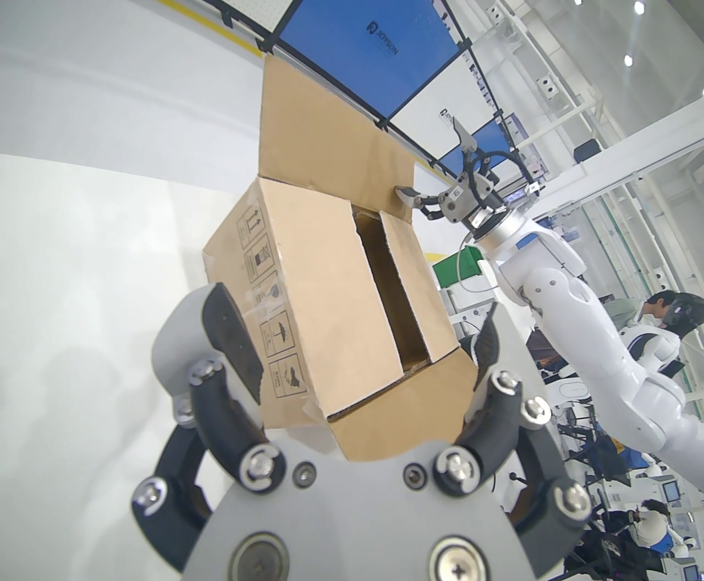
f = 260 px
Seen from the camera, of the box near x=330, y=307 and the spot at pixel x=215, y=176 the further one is the spot at pixel x=215, y=176.
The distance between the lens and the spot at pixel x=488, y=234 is 36cm.
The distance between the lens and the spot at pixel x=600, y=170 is 412cm.
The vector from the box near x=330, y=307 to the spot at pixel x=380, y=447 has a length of 13cm.
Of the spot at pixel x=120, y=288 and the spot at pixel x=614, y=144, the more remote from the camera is the spot at pixel x=614, y=144.
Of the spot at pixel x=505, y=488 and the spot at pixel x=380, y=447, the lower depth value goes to the spot at pixel x=380, y=447.
